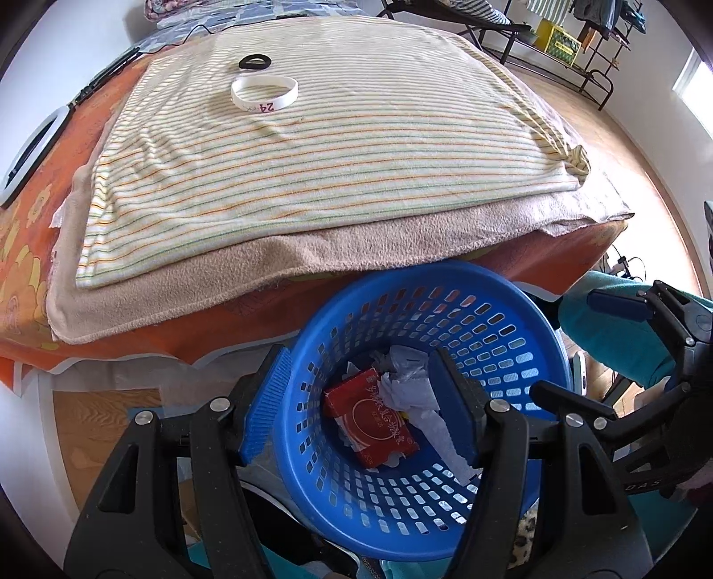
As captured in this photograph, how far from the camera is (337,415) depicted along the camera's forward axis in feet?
1.083

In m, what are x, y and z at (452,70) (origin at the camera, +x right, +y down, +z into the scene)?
(0.133, -0.293, 0.282)

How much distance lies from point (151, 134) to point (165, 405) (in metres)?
0.420

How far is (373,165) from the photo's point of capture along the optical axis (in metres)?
0.177

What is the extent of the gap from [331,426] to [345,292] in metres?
0.248

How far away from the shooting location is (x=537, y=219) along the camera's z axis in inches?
7.22

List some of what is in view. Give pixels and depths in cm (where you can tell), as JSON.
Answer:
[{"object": "teal sleeve", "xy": [620, 339]}, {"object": "small black ring", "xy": [254, 61]}, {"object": "white wristband", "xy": [264, 94], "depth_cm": 20.4}]

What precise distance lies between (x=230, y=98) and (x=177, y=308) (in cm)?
20.2

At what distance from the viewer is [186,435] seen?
61mm

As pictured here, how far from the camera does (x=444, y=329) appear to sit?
0.323 meters

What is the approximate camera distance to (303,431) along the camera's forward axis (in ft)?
0.683

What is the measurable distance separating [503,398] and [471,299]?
134 mm

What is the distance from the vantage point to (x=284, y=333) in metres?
0.279

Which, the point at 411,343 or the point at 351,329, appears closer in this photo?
the point at 351,329

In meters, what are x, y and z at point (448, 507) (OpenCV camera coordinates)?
(0.089, 0.223, 0.190)

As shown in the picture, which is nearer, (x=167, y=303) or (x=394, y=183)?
(x=167, y=303)

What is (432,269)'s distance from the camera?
21.2 centimetres

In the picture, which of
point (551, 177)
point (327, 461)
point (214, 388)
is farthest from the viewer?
point (214, 388)
